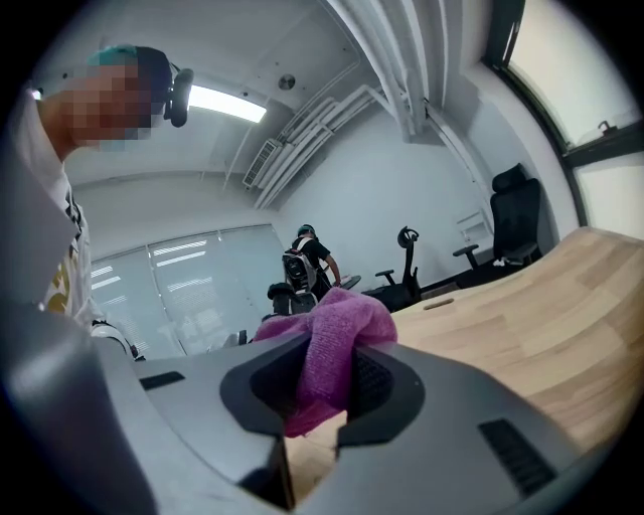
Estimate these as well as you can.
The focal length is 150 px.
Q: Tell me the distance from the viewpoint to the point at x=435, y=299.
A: Approximately 20.2 inches.
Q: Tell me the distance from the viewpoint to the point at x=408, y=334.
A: Approximately 16.7 inches.
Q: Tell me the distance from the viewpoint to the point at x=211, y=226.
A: Approximately 82.8 inches.
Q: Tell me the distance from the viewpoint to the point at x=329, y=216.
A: Approximately 96.5 inches.
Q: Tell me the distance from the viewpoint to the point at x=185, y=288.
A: Approximately 63.3 inches.
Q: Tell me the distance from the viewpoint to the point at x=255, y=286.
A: Approximately 90.8 inches.
